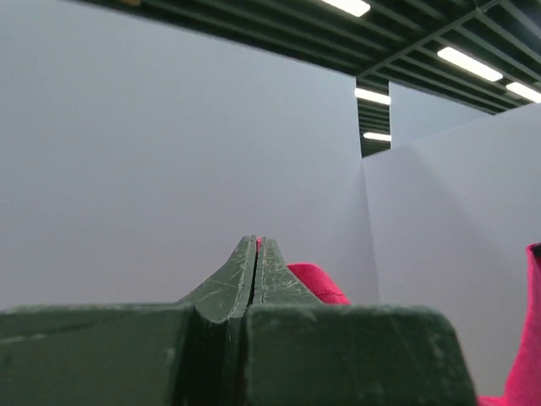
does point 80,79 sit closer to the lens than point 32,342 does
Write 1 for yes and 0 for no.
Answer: 0
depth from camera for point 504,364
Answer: 800 millimetres
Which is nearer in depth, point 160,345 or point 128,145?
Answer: point 160,345
